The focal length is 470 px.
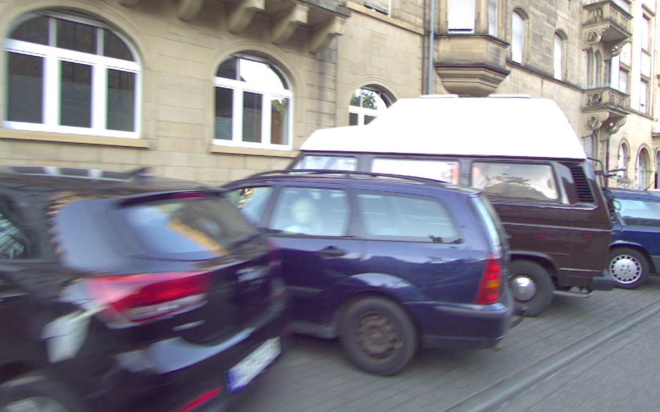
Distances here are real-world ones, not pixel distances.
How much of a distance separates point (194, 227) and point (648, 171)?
107ft

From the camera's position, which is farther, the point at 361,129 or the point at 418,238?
the point at 361,129

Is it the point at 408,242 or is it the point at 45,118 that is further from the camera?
the point at 45,118

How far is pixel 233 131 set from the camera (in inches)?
364

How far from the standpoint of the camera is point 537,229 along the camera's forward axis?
17.1 ft

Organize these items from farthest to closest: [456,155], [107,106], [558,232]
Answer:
[107,106] → [456,155] → [558,232]

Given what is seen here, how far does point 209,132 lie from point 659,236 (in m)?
7.49

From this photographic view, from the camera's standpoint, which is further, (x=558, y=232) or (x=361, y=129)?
(x=361, y=129)

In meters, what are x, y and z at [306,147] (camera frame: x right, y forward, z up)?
(-0.32, 6.22, 0.75)

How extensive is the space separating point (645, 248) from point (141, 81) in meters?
8.49

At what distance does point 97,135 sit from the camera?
7.31 meters

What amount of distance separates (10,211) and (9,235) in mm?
108

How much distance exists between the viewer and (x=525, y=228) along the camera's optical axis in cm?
525

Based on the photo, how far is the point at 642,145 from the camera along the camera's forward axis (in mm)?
26394

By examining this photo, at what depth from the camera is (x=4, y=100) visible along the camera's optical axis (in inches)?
265

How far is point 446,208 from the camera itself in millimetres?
3659

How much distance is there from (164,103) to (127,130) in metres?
0.77

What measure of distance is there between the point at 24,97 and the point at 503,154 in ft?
22.7

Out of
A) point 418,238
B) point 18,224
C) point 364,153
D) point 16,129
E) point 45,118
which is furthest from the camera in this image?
point 45,118

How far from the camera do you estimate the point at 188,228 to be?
2.58 meters

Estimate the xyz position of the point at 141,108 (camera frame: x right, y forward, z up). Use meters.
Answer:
(-3.28, 7.98, 1.65)

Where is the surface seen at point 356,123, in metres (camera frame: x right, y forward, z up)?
(0.35, 6.08, 1.04)

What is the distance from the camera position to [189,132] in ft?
27.6
